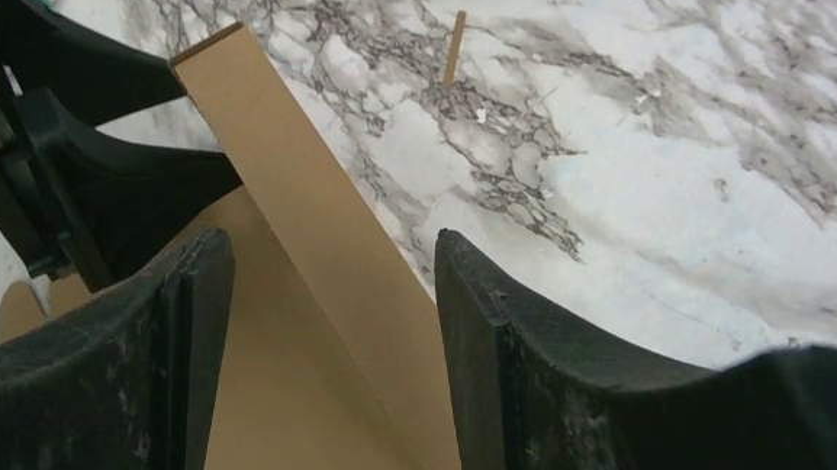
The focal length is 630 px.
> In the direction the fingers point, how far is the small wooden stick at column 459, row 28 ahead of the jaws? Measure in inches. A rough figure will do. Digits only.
8
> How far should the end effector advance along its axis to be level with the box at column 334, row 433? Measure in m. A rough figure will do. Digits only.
0.01
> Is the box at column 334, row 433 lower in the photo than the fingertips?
yes
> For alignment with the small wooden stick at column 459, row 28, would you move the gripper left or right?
right
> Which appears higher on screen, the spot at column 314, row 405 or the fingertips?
the fingertips
